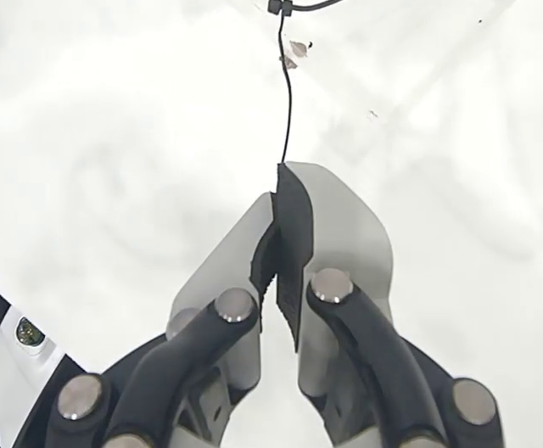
Is the point at (x=323, y=238) nearer the camera than the point at (x=65, y=201) is? Answer yes or no.
Yes.
Is the point at (x=164, y=383) nearer the camera than the point at (x=220, y=165) is? Answer yes or no.
Yes.
Is the point at (x=195, y=60) nearer the camera than the point at (x=115, y=261) is? Answer yes or no.
Yes.
